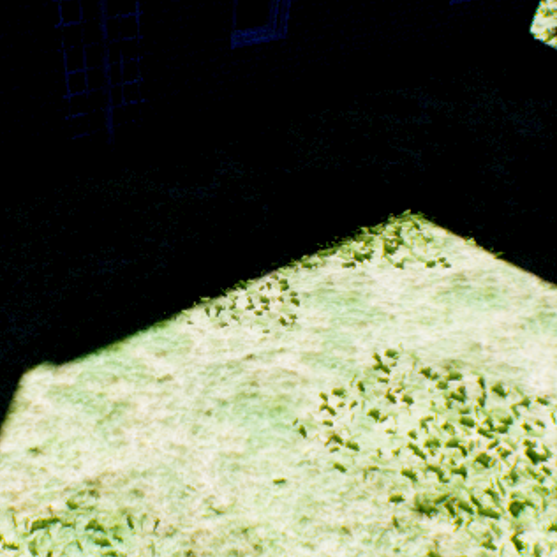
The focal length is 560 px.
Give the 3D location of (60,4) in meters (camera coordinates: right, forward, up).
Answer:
(-2.35, 5.68, 2.96)

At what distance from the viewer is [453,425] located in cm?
442

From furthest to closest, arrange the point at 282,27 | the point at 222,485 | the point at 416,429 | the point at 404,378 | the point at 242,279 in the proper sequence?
the point at 282,27 → the point at 242,279 → the point at 404,378 → the point at 416,429 → the point at 222,485

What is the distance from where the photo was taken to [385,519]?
3.72 metres

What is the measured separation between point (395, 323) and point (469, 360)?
634 mm

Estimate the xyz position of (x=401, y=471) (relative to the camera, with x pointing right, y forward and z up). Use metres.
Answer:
(0.76, 3.99, -1.27)

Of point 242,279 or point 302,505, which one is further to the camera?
point 242,279

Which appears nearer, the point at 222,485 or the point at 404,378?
the point at 222,485

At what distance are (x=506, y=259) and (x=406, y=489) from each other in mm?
3160

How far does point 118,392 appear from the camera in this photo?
4.12 metres

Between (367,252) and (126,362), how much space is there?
9.01 ft

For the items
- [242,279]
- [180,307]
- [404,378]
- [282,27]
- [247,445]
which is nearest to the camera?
[247,445]

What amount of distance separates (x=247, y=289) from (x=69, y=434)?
214 cm

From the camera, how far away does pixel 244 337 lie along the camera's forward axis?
4788 millimetres

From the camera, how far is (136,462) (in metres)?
3.70

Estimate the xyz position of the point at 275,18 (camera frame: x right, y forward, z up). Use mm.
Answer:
(-92, 8248, 3784)

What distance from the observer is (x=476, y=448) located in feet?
14.1

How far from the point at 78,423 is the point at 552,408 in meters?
3.51

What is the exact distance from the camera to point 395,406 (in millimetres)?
4472

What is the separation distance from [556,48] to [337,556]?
11576mm

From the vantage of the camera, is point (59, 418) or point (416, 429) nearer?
point (59, 418)

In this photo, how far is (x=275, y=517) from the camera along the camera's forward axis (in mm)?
3594

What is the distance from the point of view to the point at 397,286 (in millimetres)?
5660
